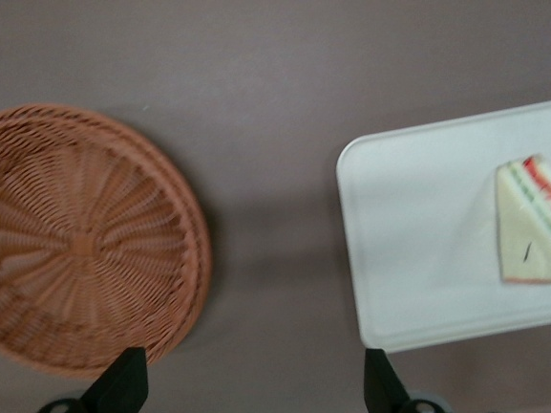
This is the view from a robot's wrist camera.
(1) The sandwich - up or down from the tool axis in the wrist image?
a. up
b. down
Solution: a
(2) Calculate the gripper-frame translation, excluding approach, that aligns the gripper with the basket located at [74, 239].
a. 22 cm to the left and 0 cm up
b. 22 cm to the right and 0 cm up
Solution: a
(3) distance gripper fingertips→the tray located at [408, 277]?
a. 33 cm
b. 19 cm
c. 97 cm
d. 56 cm
Solution: a
(4) Relative to the gripper, is the sandwich on the left?
a. Yes
b. No
Solution: b
(5) What is the projected distance from the fingertips to the basket along the approach direction?
a. 26 cm
b. 39 cm
Solution: a
(6) Is the sandwich beyond where the jaws end up after a 11 cm advance along their pointing direction?
a. Yes
b. No
Solution: a
